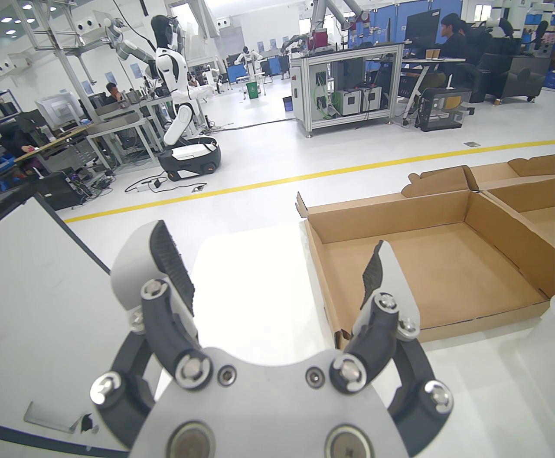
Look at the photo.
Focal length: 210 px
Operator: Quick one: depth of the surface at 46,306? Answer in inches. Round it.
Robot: Around 15 inches
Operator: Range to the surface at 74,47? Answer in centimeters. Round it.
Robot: Around 265 centimeters
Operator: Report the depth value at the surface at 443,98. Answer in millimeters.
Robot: Around 2275 millimeters
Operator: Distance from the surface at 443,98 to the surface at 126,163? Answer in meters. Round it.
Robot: Around 4.63 meters
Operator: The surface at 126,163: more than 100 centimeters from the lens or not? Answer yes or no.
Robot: Yes
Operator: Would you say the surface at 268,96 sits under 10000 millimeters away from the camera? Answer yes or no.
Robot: Yes
